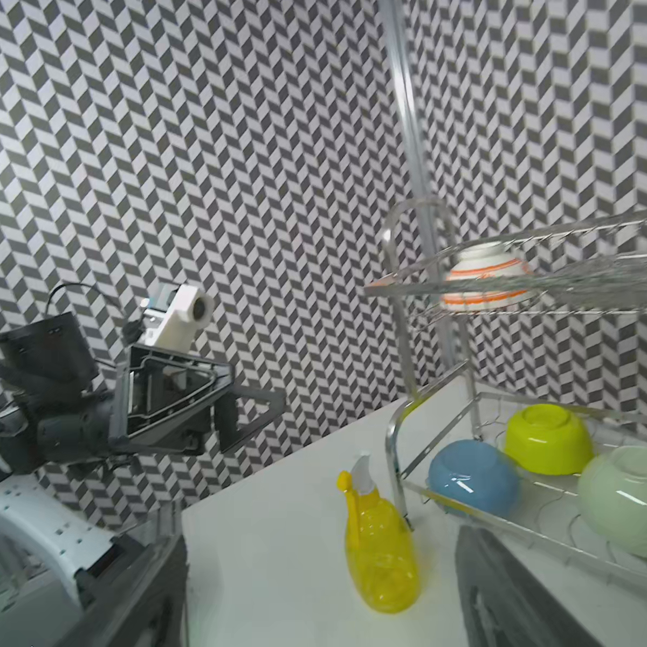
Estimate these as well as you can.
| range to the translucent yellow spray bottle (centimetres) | 40 |
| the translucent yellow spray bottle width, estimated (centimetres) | 8 |
